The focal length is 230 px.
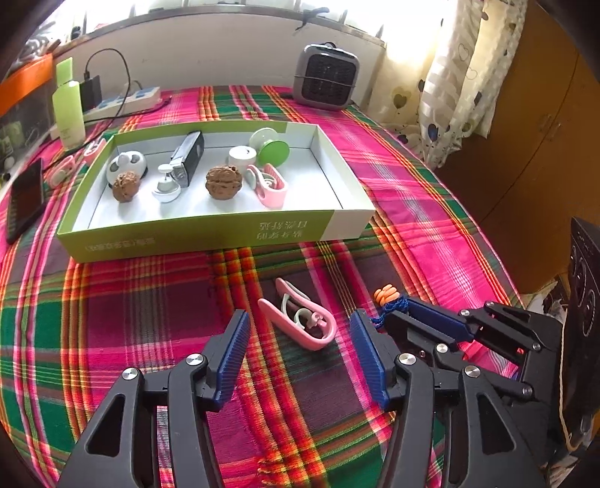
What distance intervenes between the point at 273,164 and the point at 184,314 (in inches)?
6.48

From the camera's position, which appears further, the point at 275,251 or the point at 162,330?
the point at 275,251

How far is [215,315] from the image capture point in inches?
5.19

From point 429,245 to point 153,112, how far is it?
455 millimetres

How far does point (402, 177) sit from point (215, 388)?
1.062 feet

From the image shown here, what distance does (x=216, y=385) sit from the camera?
0.222 ft

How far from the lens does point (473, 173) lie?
740mm

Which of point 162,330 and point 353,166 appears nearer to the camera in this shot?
point 162,330

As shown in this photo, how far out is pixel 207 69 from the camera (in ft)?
1.317

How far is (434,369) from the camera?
7.2 centimetres

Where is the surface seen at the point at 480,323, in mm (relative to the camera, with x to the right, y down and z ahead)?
(120, 45, 115)

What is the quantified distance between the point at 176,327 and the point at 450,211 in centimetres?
34.0

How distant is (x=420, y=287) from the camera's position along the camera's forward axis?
0.180 meters

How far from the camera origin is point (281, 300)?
0.148 meters

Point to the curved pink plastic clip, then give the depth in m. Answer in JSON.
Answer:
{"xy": [300, 320], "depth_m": 0.135}

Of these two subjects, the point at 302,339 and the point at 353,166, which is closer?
the point at 302,339

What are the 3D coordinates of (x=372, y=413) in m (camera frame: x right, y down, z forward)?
(0.045, 0.099, 0.114)

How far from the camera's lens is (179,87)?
40.8 cm
